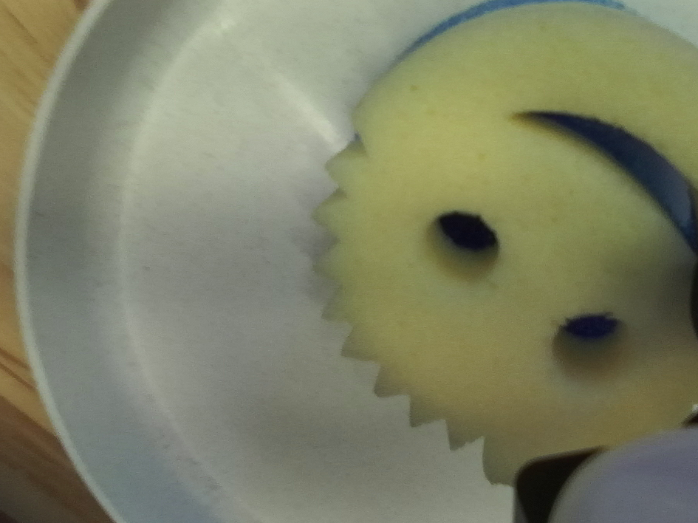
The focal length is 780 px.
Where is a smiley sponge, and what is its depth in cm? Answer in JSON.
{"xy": [546, 199], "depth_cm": 15.7}
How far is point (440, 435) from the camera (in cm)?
23.2
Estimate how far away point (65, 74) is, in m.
0.160
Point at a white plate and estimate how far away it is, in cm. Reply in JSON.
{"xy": [177, 229], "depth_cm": 19.9}
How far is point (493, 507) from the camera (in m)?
0.245
